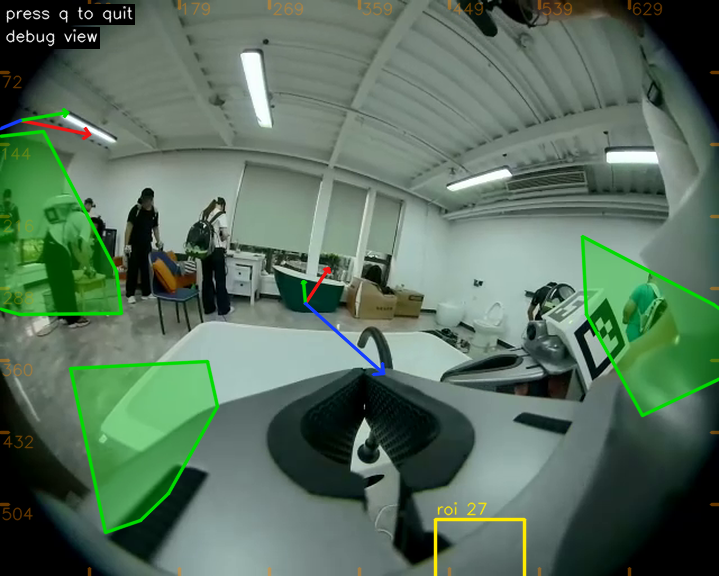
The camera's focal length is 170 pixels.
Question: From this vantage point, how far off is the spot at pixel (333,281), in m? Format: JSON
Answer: {"answer_m": 3.0}

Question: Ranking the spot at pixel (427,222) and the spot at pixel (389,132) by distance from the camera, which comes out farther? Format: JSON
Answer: {"answer": "spot at pixel (427,222)"}

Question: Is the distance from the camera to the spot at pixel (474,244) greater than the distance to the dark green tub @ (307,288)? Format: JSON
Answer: {"answer": true}

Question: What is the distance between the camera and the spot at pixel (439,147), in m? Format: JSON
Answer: {"answer_m": 1.9}

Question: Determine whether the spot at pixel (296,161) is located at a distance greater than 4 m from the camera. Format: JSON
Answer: {"answer": false}

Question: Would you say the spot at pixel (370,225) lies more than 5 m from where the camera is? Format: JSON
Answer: {"answer": false}

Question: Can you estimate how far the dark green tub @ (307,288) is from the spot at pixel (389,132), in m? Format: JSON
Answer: {"answer_m": 2.5}

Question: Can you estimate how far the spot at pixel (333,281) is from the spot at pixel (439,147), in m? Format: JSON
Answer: {"answer_m": 2.7}

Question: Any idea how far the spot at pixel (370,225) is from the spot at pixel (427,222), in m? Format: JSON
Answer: {"answer_m": 1.4}

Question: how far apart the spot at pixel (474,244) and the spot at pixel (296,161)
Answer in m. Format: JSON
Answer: {"answer_m": 4.0}

